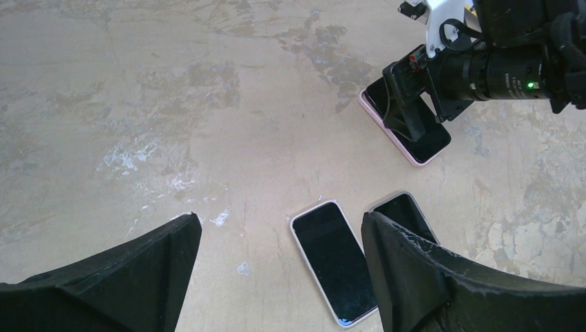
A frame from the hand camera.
Q1. Estimate the left/right move needed to align the gripper with the pink phone case at (365, 104).
A1. Should be 11.5 centimetres to the right.

Q2. how far forward along the approach axis is the pink phone case at (365, 104) relative to the finger tips
A2. 31.0 centimetres.

